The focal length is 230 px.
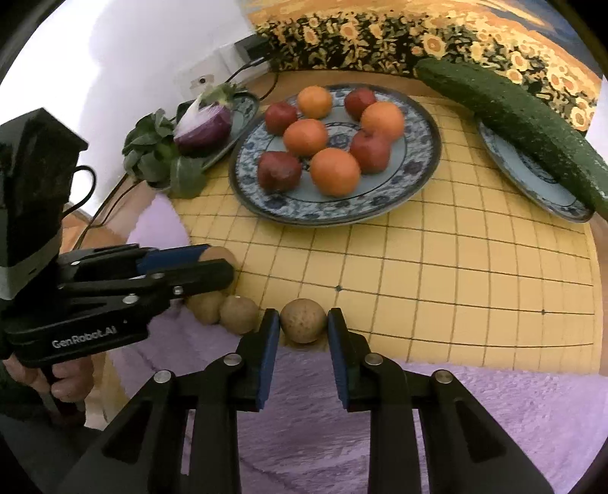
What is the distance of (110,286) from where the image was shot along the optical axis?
0.273ft

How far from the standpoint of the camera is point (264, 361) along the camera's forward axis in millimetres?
80

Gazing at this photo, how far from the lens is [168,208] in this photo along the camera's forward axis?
213mm

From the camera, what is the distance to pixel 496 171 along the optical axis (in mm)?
132

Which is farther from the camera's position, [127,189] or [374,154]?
[127,189]

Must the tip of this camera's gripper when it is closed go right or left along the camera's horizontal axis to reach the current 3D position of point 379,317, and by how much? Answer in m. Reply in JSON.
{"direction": "right", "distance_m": 0.041}

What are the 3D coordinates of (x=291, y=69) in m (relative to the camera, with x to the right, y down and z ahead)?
(-0.022, -0.314, 0.305)

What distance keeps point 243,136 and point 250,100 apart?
0.096 metres

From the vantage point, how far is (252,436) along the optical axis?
0.099m

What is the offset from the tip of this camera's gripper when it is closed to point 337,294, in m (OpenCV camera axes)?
(0.018, -0.012, 0.007)

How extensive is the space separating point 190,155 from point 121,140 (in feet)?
0.851

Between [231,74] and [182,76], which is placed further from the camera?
[231,74]

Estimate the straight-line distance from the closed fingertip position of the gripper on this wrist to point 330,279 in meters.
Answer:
0.029

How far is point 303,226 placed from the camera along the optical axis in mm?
139

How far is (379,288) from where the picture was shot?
0.130 m

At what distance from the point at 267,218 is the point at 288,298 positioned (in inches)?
2.10

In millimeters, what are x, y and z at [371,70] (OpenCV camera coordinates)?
(93, -256, 240)

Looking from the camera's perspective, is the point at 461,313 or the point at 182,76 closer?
the point at 461,313

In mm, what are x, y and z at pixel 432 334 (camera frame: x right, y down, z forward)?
(71, 44, 110)

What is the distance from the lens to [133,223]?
0.851 feet

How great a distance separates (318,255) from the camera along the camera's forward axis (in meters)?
0.151

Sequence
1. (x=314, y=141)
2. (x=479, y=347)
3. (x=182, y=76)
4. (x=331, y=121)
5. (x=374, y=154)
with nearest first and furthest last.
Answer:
(x=479, y=347) < (x=374, y=154) < (x=314, y=141) < (x=331, y=121) < (x=182, y=76)

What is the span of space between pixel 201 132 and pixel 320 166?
0.133 m

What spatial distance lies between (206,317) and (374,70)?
0.350 meters

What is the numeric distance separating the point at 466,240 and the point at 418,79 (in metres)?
0.238

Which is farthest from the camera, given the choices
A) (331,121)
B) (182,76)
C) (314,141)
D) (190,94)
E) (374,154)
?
(190,94)

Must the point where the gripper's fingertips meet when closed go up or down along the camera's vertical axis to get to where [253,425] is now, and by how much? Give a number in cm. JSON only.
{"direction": "down", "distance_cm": 6.1}
